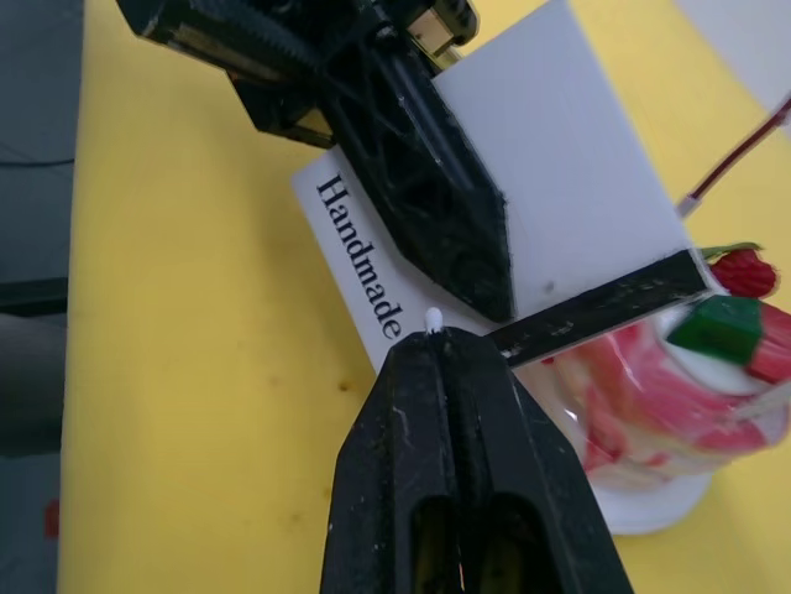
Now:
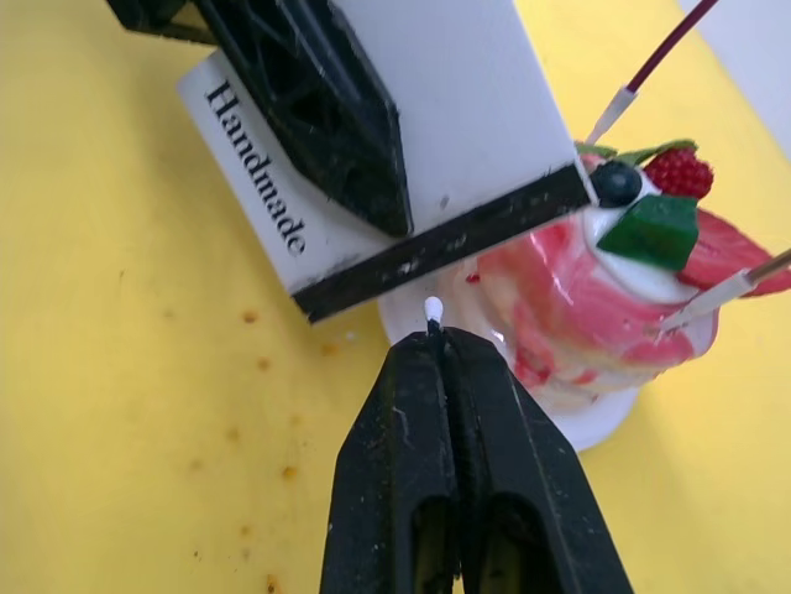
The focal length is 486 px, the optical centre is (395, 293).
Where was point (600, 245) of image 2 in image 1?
[669, 339]
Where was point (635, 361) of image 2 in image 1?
[707, 448]
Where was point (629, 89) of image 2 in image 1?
[693, 197]
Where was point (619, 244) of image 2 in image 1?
[687, 339]
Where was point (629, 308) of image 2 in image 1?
[699, 398]
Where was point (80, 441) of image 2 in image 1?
[201, 492]
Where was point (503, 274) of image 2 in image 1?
[577, 360]
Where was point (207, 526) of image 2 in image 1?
[302, 579]
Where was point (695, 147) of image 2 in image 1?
[761, 250]
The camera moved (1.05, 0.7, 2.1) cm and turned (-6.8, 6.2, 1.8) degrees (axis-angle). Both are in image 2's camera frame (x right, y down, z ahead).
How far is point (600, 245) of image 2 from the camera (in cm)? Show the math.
In image 1: (669, 339)
Lens distortion: small
Without the rotation = (669, 339) rotated by (6.8, -6.2, -1.8) degrees = (603, 273)
Shift in y = 273 - 245 = 28 px
Pixels from centre = 273 - 293 = -20 px
Depth = (focal length * move down - pixels from centre * move ahead) / shift = (486 * 0.7 - (-20) * 2.1) / 28 = (340.2 - (-42)) / 28 = 382.2 / 28 = 13.7 cm
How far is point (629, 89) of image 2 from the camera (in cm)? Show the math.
In image 1: (693, 197)
Lens distortion: small
Without the rotation = (693, 197) rotated by (6.8, -6.2, -1.8) degrees = (629, 134)
Shift in y = 134 - 89 = 45 px
Pixels from centre = 134 - 293 = -159 px
Depth = (focal length * move down - pixels from centre * move ahead) / shift = (486 * 0.7 - (-159) * 2.1) / 45 = (340.2 - (-333.9)) / 45 = 674.1 / 45 = 15.0 cm
